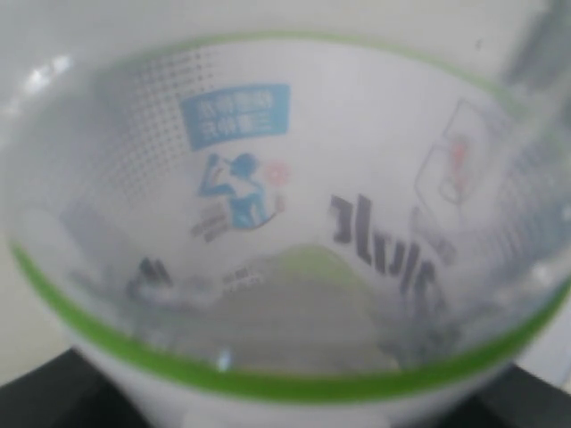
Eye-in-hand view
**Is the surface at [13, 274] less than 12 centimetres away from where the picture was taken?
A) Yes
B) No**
B

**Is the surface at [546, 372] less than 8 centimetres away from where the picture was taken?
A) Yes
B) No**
B

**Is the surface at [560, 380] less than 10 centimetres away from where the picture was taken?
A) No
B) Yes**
A

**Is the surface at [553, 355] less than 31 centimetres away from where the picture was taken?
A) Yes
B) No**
A

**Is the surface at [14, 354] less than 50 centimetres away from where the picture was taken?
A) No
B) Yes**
B

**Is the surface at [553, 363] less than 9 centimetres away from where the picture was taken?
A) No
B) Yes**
A

